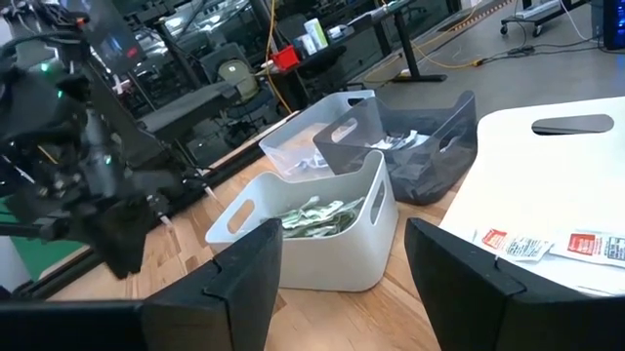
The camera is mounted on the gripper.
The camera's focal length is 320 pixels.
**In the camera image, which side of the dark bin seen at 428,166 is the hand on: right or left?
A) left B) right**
A) left

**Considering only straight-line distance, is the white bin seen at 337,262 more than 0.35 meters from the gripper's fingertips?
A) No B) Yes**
A) No

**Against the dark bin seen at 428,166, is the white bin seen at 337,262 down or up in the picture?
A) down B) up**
A) down

